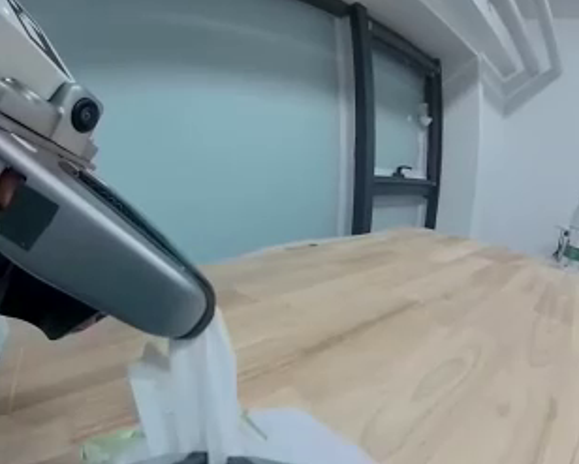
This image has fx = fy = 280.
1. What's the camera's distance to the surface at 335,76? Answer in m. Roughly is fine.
1.42 m.
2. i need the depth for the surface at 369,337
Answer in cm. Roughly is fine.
34 cm.
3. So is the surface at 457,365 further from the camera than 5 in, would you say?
Yes.
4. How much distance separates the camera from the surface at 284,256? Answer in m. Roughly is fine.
0.72 m.
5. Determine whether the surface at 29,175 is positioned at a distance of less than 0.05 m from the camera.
No.
